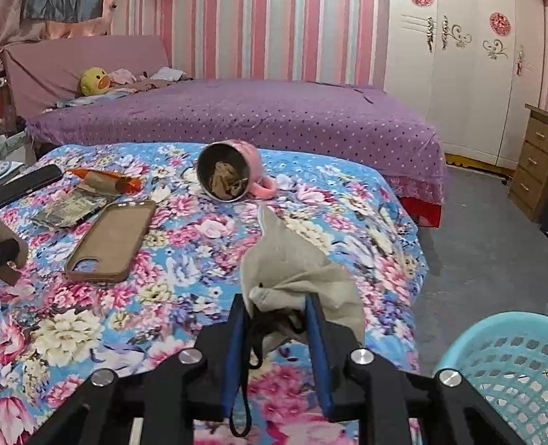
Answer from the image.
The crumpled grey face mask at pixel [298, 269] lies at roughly 0.4 ft from the camera.
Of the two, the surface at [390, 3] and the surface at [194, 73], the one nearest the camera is the surface at [390, 3].
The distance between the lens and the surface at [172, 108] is 3.6 ft.
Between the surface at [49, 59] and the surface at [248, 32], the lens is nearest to the surface at [49, 59].
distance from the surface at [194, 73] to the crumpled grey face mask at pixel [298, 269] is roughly 10.6 ft
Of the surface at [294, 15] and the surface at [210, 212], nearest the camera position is the surface at [210, 212].
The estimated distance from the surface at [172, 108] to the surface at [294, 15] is 6.7 ft.
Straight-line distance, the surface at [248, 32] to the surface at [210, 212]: 9.4 ft.
